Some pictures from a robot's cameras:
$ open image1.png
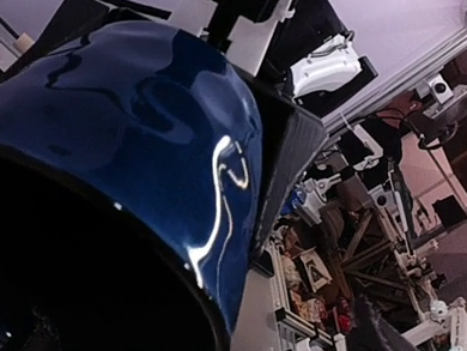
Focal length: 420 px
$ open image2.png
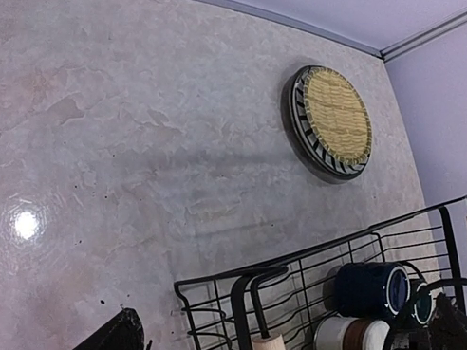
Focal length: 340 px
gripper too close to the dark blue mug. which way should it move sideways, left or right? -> left
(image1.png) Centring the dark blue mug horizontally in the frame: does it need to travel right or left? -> right
